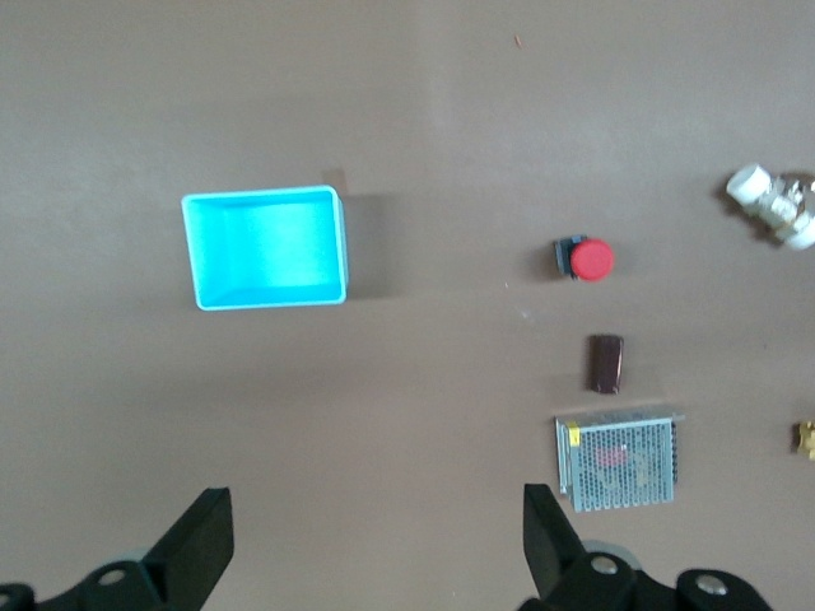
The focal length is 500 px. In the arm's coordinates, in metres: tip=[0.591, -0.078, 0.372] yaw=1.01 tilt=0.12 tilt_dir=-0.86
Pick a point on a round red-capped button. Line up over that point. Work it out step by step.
Round red-capped button: at (592, 255)
Going straight down, the gripper lands at: (414, 297)
Error right in the picture ≈ 0.167 m
Error up in the picture ≈ 0.050 m
Picture right, in the arm's axes = (cos(yaw), sin(yaw)) = (cos(1.01), sin(1.01)) = (0.532, 0.847)
Picture up, in the arm's axes = (-sin(yaw), cos(yaw)) = (-0.847, 0.532)
Move = error right · picture right + error up · picture up = 0.167 · (0.532, 0.847) + 0.050 · (-0.847, 0.532) = (0.046, 0.168) m
Target = tip + move = (0.591, -0.078) + (0.046, 0.168) = (0.637, 0.090) m
Distance to move = √(0.046² + 0.168²) = 0.174 m
Lined up to begin with (within 0.02 m)? 0.174 ≥ 0.02, so no
